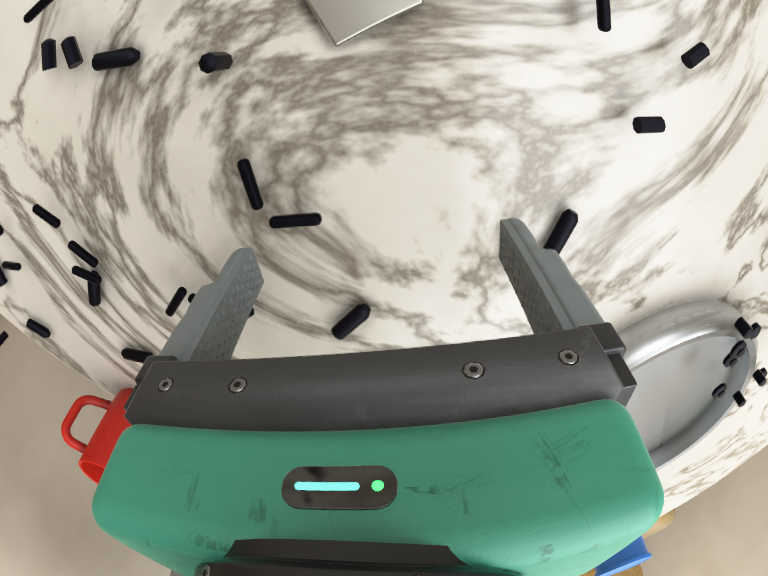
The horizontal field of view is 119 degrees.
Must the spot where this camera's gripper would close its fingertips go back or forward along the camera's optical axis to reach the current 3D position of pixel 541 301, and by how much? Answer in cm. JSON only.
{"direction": "back", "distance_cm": 5.3}

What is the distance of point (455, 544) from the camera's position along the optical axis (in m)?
0.04

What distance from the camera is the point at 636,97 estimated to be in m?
0.17

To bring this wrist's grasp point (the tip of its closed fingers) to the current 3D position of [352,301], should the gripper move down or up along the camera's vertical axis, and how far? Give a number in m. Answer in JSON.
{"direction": "down", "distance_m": 0.026}

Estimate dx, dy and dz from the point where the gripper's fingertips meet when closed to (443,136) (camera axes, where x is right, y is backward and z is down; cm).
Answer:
(3.6, -2.4, -6.6)

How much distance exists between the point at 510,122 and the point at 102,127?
251 millimetres

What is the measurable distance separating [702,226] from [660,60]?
135 millimetres

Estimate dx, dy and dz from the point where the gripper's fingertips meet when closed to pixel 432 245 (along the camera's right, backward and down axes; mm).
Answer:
(34, -64, -10)

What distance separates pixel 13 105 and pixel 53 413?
50.89 inches

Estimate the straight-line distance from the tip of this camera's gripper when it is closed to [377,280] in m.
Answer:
0.08

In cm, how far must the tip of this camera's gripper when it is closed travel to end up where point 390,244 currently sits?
6.5

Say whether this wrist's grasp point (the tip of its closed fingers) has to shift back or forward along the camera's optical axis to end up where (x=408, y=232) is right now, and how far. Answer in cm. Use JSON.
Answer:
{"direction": "forward", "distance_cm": 5.9}

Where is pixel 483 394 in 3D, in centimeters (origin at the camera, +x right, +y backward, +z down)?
(1.9, -6.6, 2.0)

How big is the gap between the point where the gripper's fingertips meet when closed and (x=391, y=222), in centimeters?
6.0

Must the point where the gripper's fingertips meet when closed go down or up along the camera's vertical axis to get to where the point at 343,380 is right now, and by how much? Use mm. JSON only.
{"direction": "down", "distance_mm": 35}

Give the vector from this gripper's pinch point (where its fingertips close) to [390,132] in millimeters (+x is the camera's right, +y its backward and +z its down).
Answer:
(7, -24, -67)

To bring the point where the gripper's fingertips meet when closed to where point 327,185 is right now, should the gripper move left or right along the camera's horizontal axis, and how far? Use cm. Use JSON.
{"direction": "left", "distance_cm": 2.9}

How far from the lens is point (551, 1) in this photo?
14.0 cm

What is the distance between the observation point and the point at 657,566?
1283mm

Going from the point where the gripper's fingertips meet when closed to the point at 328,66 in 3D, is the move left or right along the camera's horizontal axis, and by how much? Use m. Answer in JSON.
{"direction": "left", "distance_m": 0.025}
